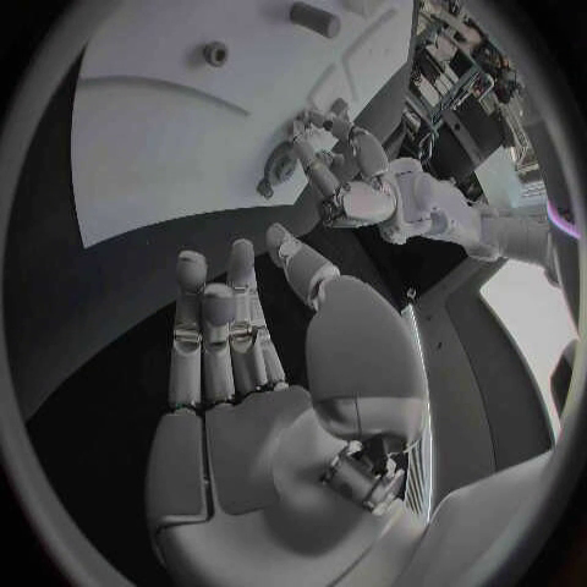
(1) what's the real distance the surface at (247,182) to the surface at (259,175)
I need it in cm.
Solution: 2.1 centimetres.
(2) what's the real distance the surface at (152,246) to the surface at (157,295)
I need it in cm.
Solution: 10.3 centimetres.
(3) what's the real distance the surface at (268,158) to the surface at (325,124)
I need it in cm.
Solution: 8.6 centimetres.
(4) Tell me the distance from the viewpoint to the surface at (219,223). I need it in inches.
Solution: 9.4 inches.
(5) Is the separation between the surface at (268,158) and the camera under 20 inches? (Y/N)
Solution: Y.
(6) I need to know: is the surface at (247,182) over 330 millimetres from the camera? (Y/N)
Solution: N.
